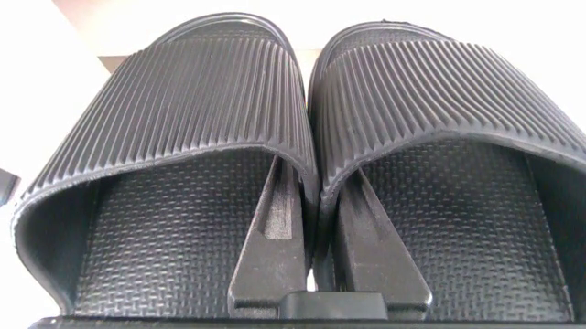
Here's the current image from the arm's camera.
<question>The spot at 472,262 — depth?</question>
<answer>Roughly 13.3 cm.</answer>
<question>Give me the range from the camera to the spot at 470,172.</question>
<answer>Roughly 15.4 cm.</answer>
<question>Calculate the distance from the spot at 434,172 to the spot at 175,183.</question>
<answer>Roughly 13.3 cm.</answer>
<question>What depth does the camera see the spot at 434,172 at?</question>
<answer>Roughly 15.3 cm.</answer>
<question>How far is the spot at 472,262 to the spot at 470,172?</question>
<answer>Roughly 4.6 cm.</answer>
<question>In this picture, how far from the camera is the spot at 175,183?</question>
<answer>Roughly 15.4 cm.</answer>
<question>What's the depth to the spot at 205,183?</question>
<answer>Roughly 15.3 cm.</answer>
